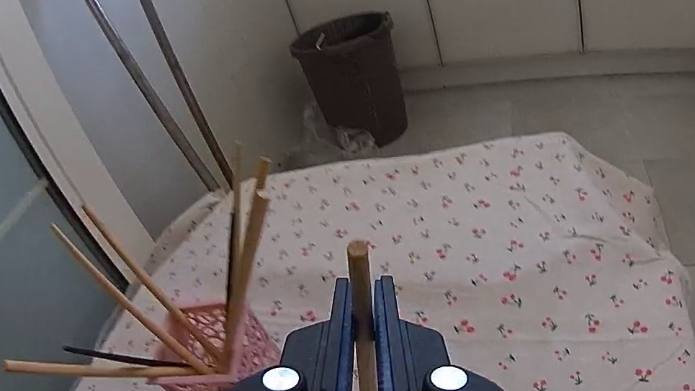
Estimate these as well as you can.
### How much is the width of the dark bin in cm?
21.5 cm

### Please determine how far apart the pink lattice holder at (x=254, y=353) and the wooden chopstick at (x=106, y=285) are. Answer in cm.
12.5 cm

